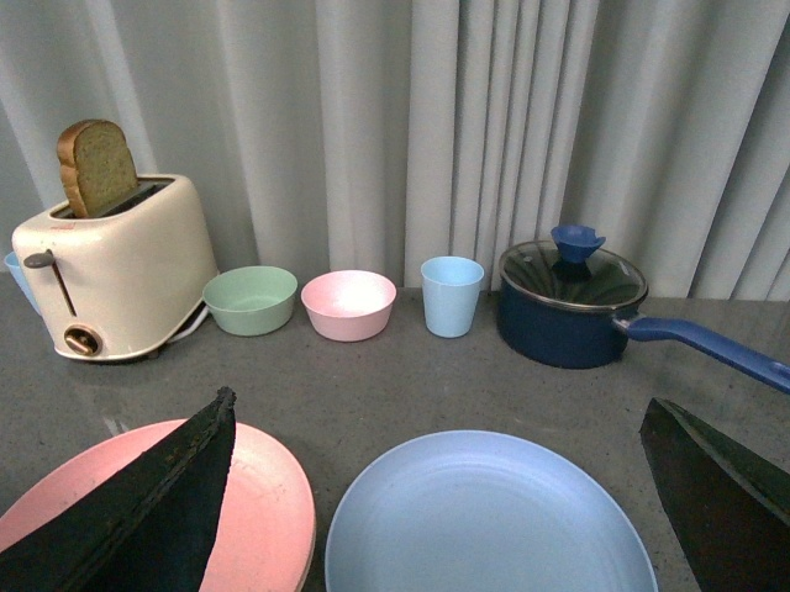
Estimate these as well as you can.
Rotating the image by a half turn, which half holds the pink plate at (x=264, y=543), left or right?
Right
When the green bowl at (x=242, y=292) is dragged toward the photo's centre, which side of it leads, left or right?
Right
With the camera turning rightward, would whatever is at the centre of the current view leave the shot later or earlier than the green bowl at (x=242, y=292)?
Later
